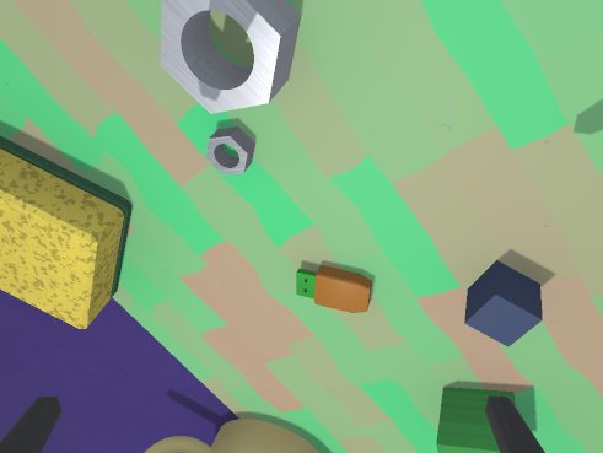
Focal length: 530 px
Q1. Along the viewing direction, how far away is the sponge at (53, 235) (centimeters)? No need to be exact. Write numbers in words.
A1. twenty-three centimetres

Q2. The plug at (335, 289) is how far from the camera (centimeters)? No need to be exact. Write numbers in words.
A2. twenty-three centimetres

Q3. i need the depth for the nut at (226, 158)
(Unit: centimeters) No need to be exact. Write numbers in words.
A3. twenty-one centimetres

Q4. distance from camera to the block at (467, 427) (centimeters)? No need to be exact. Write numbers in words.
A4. twenty-four centimetres

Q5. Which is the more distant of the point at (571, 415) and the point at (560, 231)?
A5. the point at (571, 415)

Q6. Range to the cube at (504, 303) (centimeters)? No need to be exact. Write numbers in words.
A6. nineteen centimetres

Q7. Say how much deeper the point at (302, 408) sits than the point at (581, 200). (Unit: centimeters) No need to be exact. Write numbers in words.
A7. thirteen centimetres

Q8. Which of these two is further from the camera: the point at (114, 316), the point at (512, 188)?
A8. the point at (114, 316)

